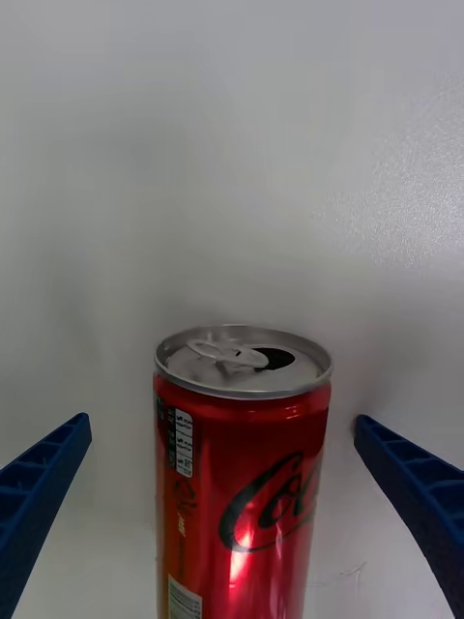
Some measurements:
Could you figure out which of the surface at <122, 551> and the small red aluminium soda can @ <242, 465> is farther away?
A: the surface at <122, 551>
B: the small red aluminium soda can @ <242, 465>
A: the surface at <122, 551>
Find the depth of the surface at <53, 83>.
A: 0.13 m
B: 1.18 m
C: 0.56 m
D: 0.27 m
A: 0.13 m
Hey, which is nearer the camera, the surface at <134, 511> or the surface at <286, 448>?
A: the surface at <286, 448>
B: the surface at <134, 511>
A: the surface at <286, 448>
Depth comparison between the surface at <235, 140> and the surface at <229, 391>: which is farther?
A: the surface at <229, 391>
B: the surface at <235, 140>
B: the surface at <235, 140>
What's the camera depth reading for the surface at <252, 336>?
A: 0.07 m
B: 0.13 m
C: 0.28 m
B: 0.13 m
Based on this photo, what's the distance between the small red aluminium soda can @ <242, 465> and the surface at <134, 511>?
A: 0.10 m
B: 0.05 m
A: 0.10 m
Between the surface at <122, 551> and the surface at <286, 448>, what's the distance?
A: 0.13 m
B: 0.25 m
A: 0.13 m
